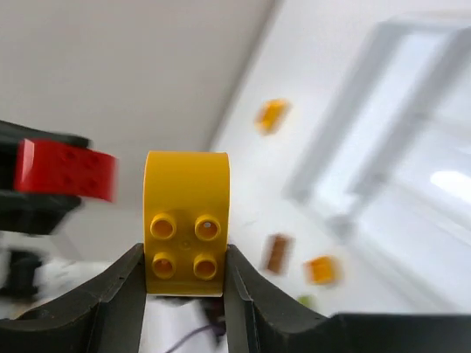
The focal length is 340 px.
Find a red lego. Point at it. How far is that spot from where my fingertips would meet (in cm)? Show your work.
Where the fingertips would meet: pixel (185, 251), depth: about 14.9 cm
Red lego: pixel (50, 166), depth: about 20.6 cm
Ahead = object depth - fingertip depth = 20.6 - 14.9 = 5.7 cm
Right of the fingertips: about -8.4 cm
Down from the fingertips: about -4.4 cm
Straight-line distance = sqrt(ahead^2 + right^2 + down^2) = sqrt(5.7^2 + (-8.4)^2 + (-4.4)^2) = 11.1 cm
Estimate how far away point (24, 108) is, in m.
0.693
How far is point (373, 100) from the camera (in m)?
0.462
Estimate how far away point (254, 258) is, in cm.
61.7
